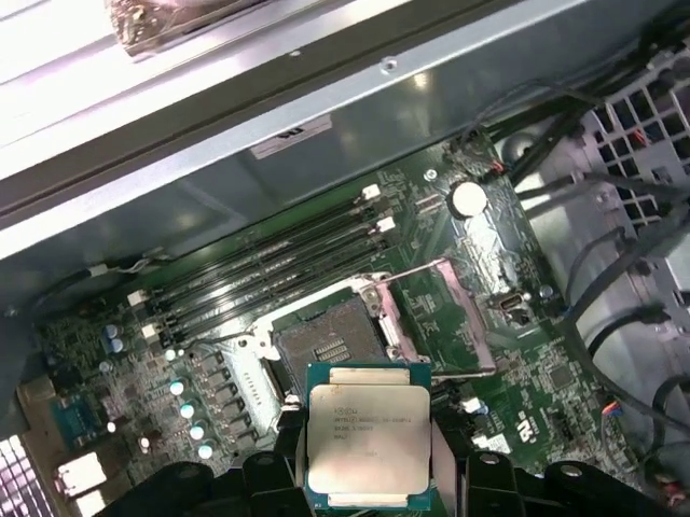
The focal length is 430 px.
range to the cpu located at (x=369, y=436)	144 millimeters
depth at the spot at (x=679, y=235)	186 millimeters
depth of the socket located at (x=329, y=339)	258 millimeters
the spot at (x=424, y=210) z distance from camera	263 millimeters
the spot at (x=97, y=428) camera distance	257 millimeters
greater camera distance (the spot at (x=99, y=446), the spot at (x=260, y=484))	the spot at (x=99, y=446)
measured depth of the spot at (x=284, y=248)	258 millimeters
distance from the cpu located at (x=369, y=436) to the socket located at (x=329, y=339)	116 millimeters
